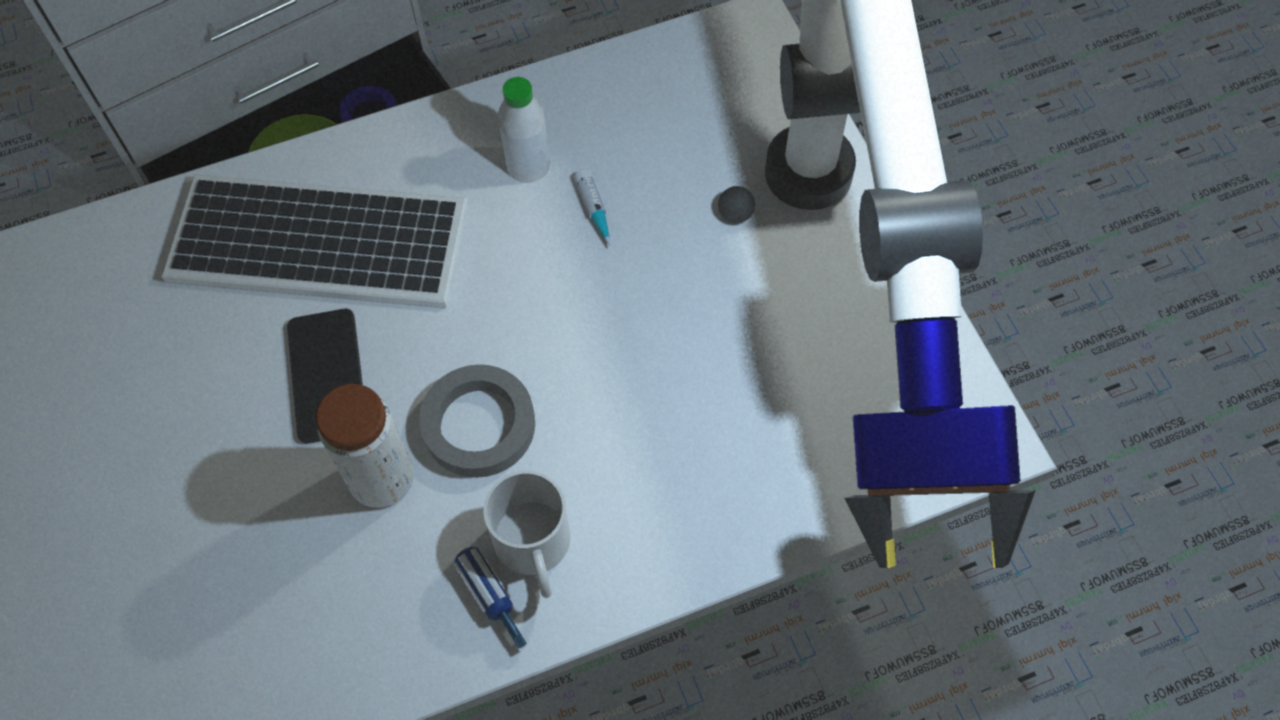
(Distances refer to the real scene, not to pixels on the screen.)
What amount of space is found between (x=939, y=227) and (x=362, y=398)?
1.674 feet

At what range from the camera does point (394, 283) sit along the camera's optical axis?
1340mm

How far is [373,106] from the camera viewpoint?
2.578 m

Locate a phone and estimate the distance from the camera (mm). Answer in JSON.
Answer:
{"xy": [321, 363], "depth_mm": 1309}

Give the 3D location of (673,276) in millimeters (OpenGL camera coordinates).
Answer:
(35, 88, -1361)

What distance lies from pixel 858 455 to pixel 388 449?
1.369ft

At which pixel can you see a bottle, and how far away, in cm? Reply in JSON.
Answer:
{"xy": [523, 132], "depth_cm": 133.6}

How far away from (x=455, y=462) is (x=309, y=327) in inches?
8.88

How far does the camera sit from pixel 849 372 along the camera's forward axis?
130.8 centimetres

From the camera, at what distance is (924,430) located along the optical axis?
1.001m

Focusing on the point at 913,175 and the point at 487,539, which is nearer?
the point at 913,175

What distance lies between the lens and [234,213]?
54.37 inches

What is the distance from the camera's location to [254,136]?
2.516 metres

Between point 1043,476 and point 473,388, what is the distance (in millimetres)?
569

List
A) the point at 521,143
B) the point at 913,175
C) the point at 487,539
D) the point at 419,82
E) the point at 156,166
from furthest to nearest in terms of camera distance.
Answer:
1. the point at 419,82
2. the point at 156,166
3. the point at 521,143
4. the point at 487,539
5. the point at 913,175

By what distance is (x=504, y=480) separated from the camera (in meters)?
1.176

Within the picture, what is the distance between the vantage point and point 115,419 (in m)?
1.292

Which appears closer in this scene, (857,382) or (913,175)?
(913,175)

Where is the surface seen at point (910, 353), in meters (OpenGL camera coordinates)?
(0.209, 0.005, -0.999)
